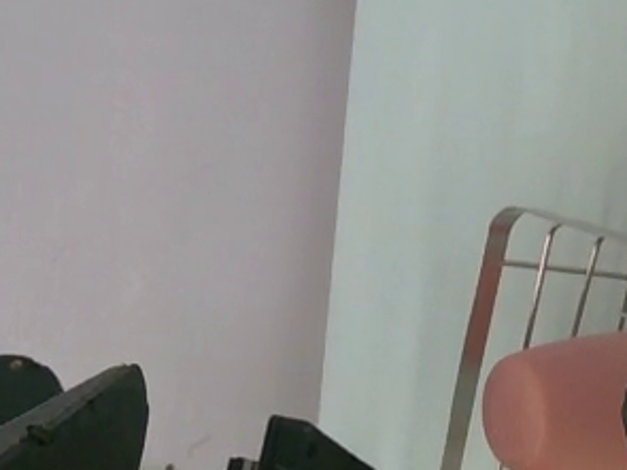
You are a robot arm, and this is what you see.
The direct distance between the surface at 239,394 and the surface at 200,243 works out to 18 centimeters.
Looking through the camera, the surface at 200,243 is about 94 centimeters away.
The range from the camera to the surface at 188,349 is 95 centimeters.
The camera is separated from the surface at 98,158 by 90 centimeters.
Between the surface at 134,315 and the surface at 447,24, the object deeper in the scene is the surface at 134,315.
